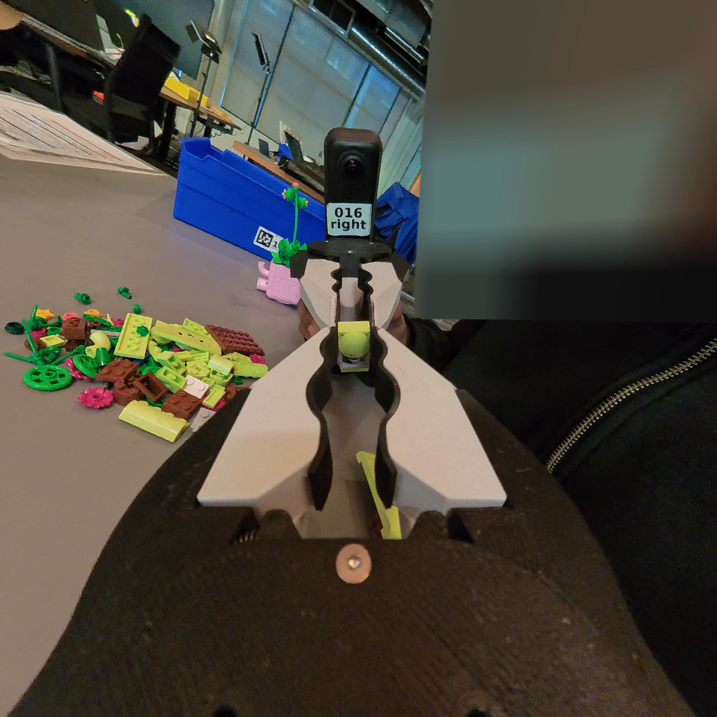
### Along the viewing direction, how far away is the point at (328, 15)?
About 4360 millimetres.

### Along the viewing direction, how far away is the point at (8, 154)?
About 342 millimetres.

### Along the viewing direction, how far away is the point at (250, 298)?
About 370 millimetres.

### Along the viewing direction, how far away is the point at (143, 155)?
About 2047 millimetres.

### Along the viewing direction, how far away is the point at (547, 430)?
About 206 millimetres.

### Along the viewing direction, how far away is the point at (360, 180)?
About 243 millimetres.

